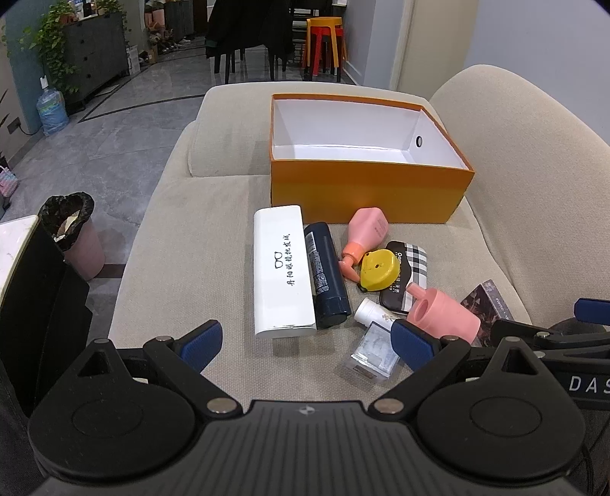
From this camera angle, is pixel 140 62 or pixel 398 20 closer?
pixel 398 20

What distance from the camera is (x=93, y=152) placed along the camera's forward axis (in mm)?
1280

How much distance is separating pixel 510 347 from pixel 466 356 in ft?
0.06

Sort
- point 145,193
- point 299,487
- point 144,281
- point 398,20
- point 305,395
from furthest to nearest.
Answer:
point 398,20 > point 145,193 > point 144,281 > point 305,395 > point 299,487

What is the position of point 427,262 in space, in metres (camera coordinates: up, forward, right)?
(-0.009, 0.390, 0.174)

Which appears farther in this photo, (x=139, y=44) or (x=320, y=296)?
(x=139, y=44)

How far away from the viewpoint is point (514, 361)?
7.6cm

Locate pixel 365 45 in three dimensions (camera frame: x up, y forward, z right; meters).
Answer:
(1.458, 1.541, 0.396)

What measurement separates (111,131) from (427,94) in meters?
2.29

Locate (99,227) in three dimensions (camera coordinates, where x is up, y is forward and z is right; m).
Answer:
(0.118, 0.914, -0.835)

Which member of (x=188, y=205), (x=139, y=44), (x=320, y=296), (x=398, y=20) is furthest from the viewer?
(x=139, y=44)

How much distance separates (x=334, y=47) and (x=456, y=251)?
2.15m

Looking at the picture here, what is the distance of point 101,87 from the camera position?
2.18m

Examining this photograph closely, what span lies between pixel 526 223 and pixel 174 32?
17.776ft

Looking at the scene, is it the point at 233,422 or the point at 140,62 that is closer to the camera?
the point at 233,422

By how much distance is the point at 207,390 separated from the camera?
0.216 feet

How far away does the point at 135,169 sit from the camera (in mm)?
1155

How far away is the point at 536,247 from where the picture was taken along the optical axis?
356 mm

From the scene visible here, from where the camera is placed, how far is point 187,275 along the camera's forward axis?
0.36 m

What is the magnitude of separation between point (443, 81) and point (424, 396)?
2308mm

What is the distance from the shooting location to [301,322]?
0.803ft

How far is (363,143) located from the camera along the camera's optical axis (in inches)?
20.66

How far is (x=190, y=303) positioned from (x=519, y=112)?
660mm
